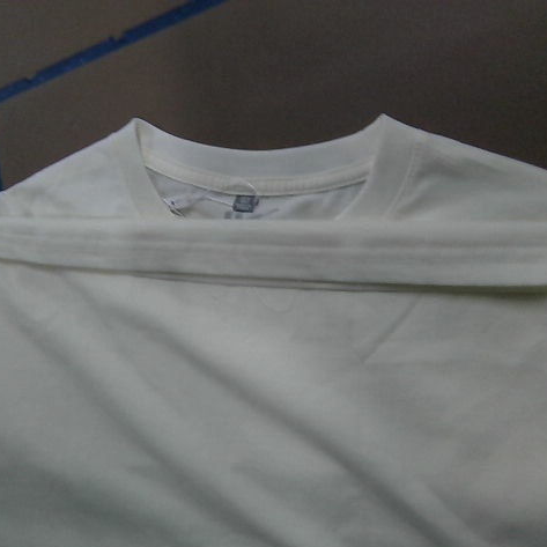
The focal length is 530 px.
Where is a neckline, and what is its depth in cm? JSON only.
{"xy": [381, 153], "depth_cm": 31.4}
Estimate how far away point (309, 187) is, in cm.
33.2
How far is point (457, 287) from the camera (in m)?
0.303
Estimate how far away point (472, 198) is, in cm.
29.9
